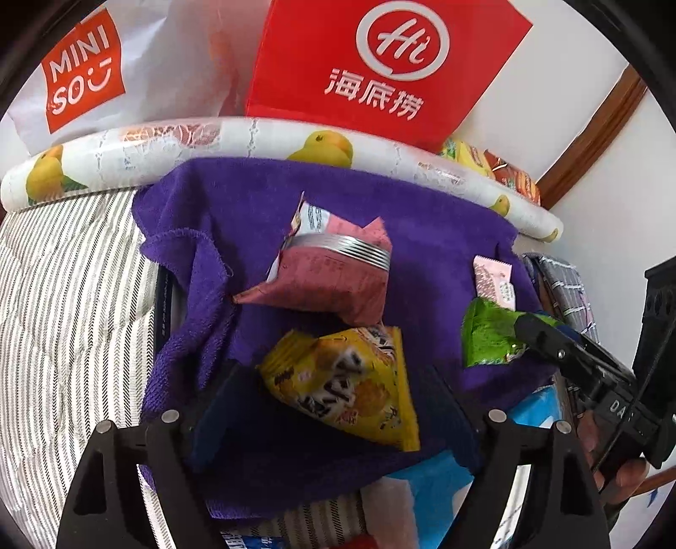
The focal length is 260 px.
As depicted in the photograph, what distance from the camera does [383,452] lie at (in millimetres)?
111

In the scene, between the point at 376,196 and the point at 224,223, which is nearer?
the point at 224,223

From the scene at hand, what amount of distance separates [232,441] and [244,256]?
0.112m

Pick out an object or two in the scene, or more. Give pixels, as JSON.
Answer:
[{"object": "striped bed cover", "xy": [64, 304]}, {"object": "yellow snack bag", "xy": [342, 389]}]

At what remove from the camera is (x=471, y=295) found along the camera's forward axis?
22.6 cm

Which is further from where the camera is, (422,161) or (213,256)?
(422,161)

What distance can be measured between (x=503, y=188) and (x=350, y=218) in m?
0.240

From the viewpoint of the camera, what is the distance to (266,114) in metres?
0.192

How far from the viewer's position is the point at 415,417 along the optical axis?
117 mm

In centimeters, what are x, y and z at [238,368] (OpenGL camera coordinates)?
(-3.9, -3.1, -9.9)

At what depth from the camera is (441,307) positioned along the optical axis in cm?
20.5

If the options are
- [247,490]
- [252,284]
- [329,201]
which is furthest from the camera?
[329,201]

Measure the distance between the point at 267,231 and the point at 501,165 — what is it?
0.453 meters

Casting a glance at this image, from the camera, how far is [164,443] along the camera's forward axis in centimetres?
5.4

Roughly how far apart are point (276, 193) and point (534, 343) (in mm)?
208

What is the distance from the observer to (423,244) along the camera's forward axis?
0.234 metres

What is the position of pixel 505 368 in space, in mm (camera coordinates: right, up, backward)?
(155, -68, -190)

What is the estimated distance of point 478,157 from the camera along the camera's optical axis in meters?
0.328
